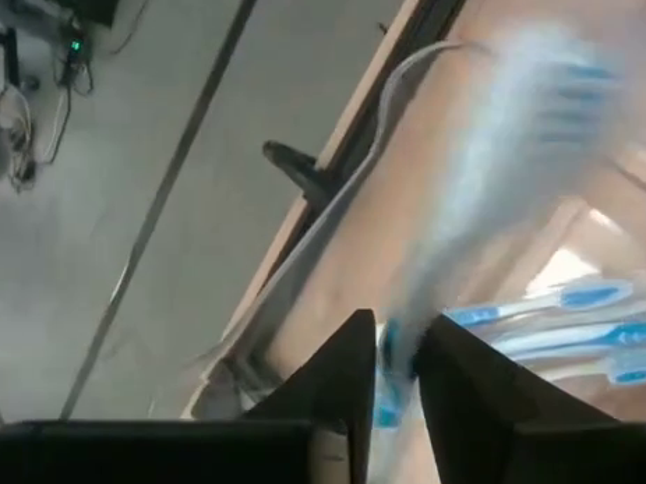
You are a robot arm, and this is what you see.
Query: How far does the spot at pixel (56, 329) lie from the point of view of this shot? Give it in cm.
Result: 246.6 centimeters.
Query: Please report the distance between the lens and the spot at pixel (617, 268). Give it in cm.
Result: 21.3 centimeters.
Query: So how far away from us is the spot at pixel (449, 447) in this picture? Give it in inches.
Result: 3.1 inches.
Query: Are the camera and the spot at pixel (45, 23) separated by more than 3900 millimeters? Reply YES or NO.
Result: NO.
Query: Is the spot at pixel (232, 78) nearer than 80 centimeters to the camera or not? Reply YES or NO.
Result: NO.
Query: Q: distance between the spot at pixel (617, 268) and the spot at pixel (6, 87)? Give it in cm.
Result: 331.6 centimeters.
